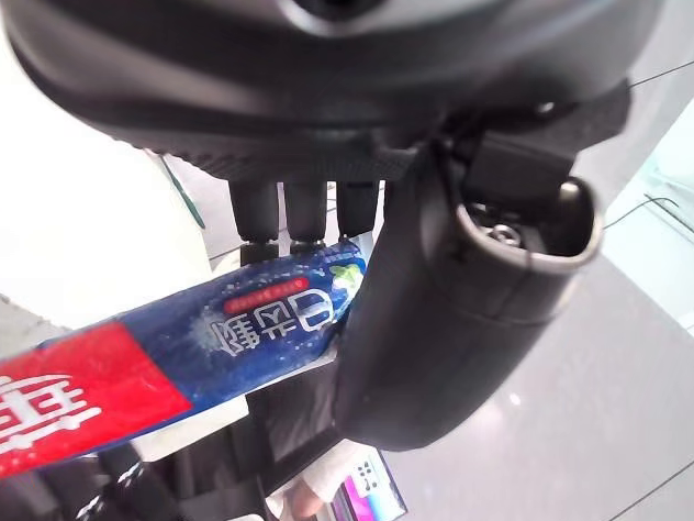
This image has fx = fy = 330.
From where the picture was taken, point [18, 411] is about eighty-nine millimetres away.
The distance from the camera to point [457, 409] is sixty-six millimetres.
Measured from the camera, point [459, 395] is sixty-three millimetres away.
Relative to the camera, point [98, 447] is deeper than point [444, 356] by thirty-six millimetres.
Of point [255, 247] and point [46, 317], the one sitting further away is point [46, 317].
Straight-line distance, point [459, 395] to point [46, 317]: two hundred fifty-two millimetres.
